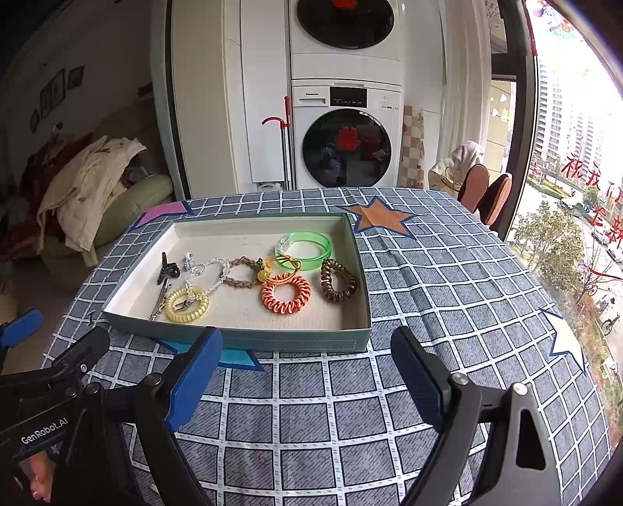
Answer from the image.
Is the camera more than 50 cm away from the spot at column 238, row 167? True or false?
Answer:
True
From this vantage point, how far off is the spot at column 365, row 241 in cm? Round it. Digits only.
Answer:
35
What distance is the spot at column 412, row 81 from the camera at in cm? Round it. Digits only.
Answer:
100
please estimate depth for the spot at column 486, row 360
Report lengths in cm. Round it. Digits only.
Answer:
18
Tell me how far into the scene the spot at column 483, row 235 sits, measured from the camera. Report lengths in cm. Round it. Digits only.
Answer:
36
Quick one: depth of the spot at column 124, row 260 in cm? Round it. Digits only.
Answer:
34
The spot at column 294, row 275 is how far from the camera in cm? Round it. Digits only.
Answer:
27
